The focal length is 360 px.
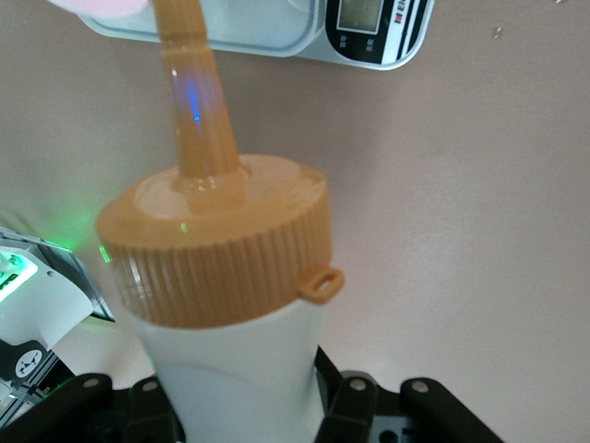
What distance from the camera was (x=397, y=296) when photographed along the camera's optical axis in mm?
352

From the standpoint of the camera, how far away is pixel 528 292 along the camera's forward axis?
30.1cm

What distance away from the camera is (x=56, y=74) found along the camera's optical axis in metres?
0.286

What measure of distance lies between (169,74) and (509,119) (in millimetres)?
227

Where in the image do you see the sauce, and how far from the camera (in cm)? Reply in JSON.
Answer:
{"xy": [234, 305], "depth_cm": 13.3}

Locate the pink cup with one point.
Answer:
(111, 8)

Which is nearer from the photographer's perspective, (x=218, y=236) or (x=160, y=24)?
(x=218, y=236)

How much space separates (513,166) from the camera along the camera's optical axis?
0.232 meters

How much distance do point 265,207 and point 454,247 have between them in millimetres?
188

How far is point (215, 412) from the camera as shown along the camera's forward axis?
0.115 metres

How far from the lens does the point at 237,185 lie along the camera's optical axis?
19.6cm

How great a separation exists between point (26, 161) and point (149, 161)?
6.44 inches

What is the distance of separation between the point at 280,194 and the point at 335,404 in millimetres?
146

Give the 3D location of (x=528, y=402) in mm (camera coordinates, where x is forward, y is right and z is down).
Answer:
(414, 271, 211)

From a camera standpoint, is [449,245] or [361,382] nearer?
[361,382]

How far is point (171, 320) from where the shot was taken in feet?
0.422

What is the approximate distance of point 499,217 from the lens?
0.261 meters

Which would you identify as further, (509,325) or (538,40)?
(509,325)

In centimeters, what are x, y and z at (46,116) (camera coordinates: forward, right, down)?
(32.2, -22.8, -9.7)
